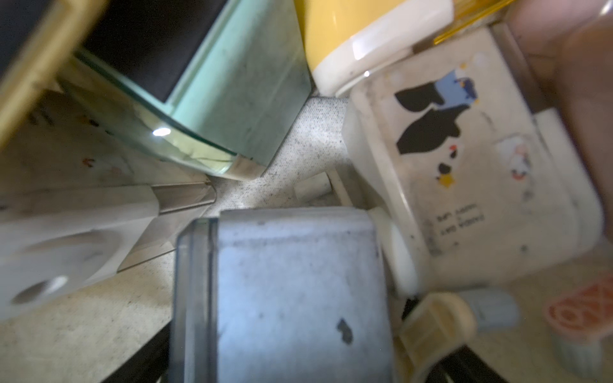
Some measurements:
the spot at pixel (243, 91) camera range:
72 mm
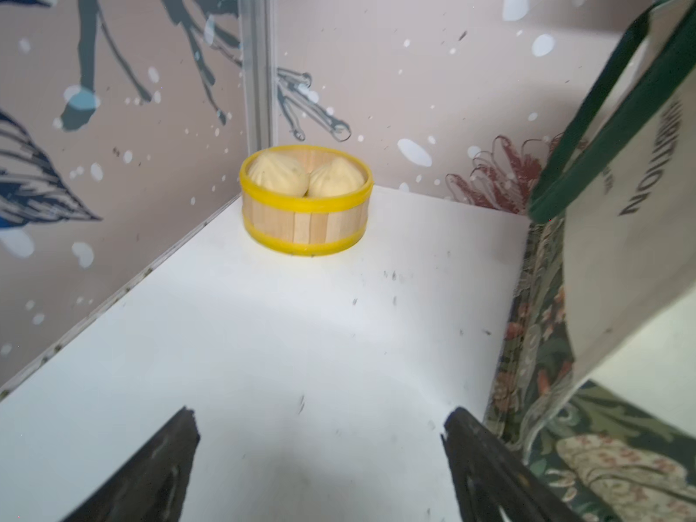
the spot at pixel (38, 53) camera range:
194 mm
